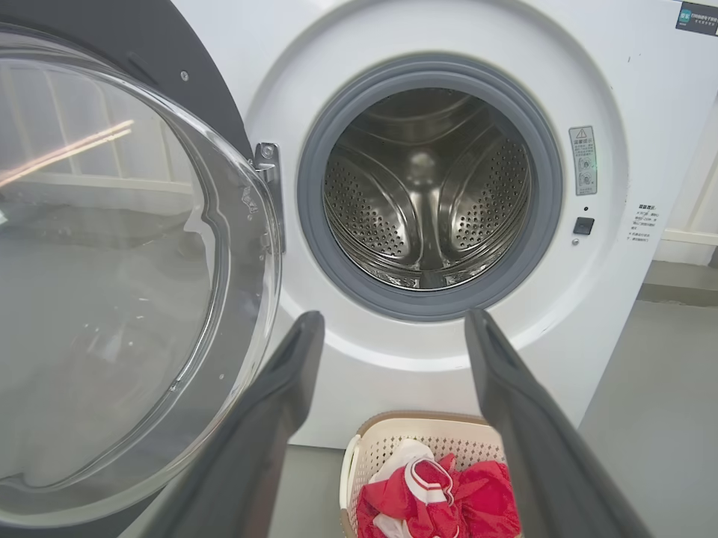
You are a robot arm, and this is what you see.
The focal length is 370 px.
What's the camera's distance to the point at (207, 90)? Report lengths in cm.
Roughly 31.6 cm.

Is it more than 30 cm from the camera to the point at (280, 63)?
Yes.

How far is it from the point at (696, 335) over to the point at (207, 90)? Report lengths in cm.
Roughly 138.8 cm.

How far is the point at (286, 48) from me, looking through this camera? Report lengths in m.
Roughly 0.374 m.

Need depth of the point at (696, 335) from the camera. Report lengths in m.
Roughly 0.994 m.

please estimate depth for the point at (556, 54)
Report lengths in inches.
Roughly 13.9 in.

